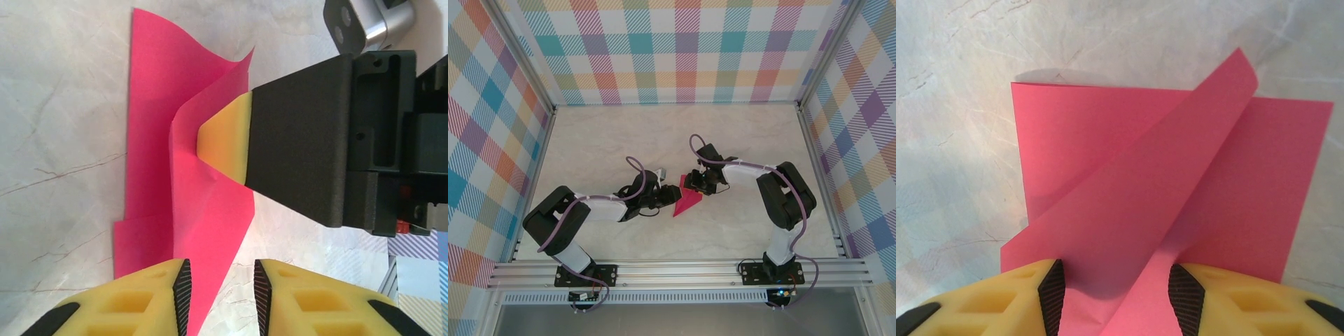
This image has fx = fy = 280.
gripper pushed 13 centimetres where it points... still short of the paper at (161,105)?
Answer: nope
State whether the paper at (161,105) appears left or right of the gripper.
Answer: left
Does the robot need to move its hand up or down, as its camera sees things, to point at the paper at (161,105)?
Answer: up
